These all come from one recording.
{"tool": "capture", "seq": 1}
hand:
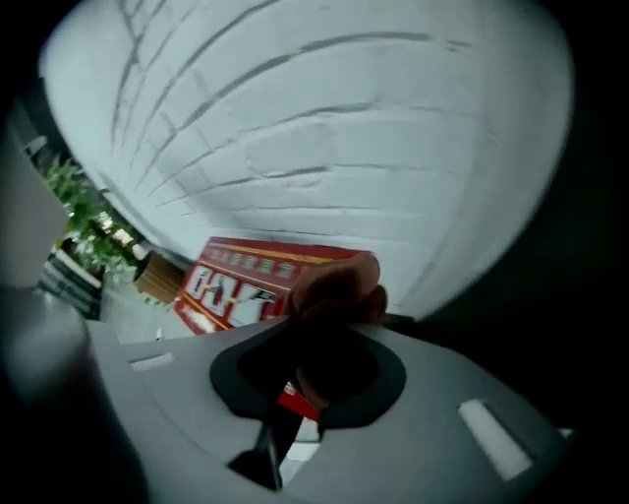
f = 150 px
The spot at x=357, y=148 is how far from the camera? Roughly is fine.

Approx. 14 cm

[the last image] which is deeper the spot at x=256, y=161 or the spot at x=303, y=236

The spot at x=303, y=236

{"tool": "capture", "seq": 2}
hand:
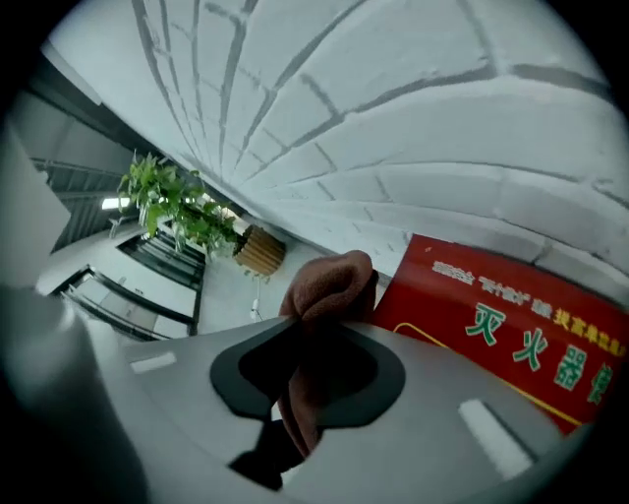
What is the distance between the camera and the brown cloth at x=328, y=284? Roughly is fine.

Approx. 10 cm

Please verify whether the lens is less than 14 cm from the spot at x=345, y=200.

Nope

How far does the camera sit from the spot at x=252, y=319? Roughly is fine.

Approx. 132 cm

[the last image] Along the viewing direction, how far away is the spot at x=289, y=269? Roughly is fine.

Approx. 130 cm

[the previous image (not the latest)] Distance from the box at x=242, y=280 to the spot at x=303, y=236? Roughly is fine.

Approx. 14 cm

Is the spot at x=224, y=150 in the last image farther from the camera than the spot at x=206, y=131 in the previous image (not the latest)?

Yep

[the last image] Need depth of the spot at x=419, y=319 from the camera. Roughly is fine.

Approx. 8 cm

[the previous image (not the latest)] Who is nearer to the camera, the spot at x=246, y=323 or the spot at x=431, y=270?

The spot at x=246, y=323

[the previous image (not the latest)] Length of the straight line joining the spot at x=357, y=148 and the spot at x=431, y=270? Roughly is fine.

Approx. 25 cm

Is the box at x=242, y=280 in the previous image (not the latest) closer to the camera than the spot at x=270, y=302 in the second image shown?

Yep

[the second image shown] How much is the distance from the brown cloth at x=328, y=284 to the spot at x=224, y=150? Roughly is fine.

Approx. 47 cm

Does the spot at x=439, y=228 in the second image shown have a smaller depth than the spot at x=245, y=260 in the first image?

Yep

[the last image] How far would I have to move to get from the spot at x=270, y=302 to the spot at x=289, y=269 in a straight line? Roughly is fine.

Approx. 35 cm

